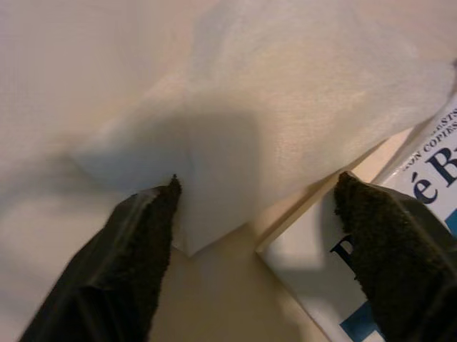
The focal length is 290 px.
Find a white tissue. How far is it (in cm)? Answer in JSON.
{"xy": [290, 87], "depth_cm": 9.9}
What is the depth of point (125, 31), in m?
0.106
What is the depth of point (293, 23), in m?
0.101
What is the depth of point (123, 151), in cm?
9.9
